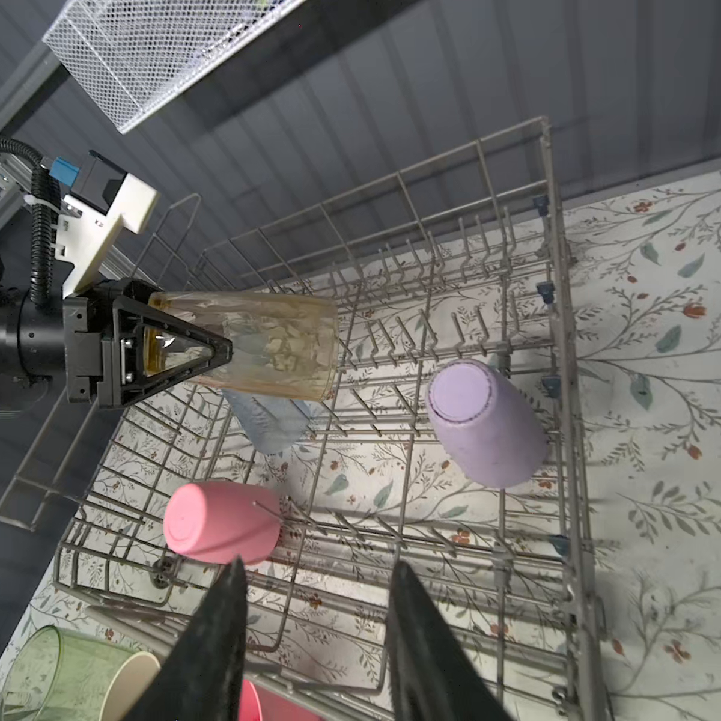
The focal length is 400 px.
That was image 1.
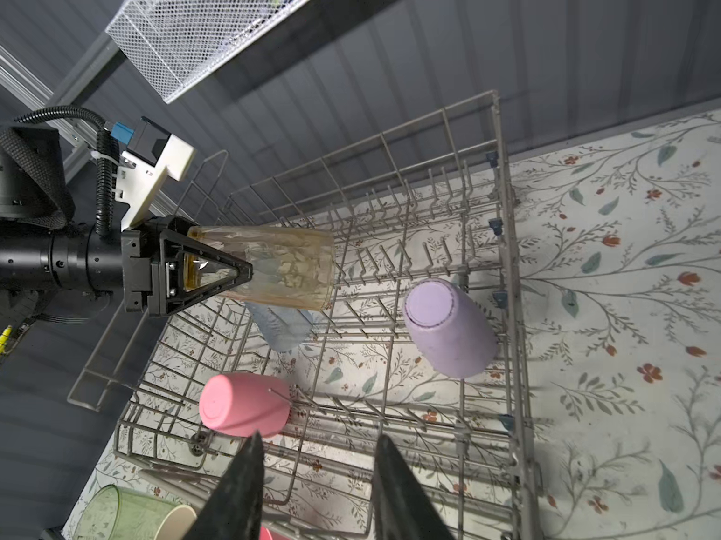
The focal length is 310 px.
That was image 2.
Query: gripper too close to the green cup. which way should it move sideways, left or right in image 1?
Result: right
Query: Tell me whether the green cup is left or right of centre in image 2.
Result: left
